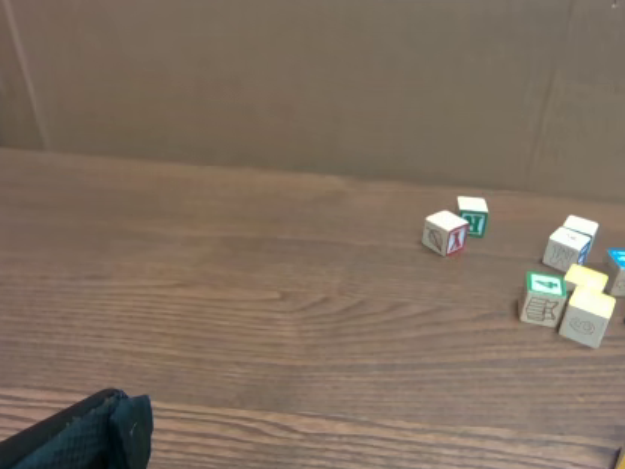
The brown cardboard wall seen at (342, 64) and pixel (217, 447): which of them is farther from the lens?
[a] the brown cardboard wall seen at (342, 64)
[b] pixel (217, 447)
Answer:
a
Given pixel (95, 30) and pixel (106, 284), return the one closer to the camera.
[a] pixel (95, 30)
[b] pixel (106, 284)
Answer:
b
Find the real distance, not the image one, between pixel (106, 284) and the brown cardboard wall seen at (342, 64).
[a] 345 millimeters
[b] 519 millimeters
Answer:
a
